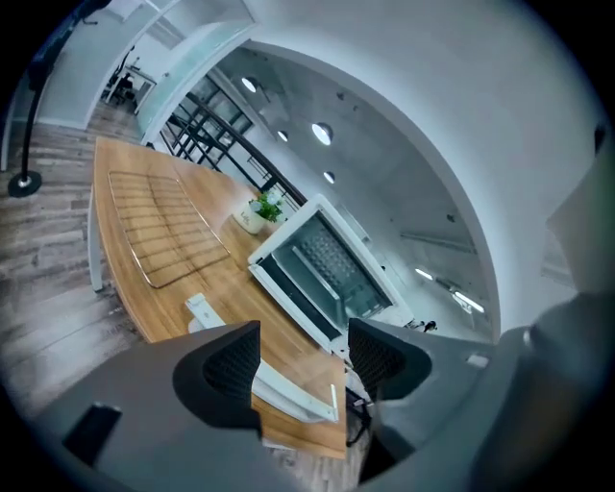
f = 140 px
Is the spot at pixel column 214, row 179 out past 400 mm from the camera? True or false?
true

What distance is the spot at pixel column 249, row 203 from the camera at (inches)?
approximately 19.0 in

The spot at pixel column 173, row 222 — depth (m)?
approximately 0.256 m

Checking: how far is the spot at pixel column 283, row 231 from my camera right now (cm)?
approximately 34.3 cm

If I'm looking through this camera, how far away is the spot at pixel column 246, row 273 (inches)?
approximately 14.3 in

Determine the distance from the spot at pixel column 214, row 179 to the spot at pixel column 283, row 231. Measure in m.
approximately 0.501 m

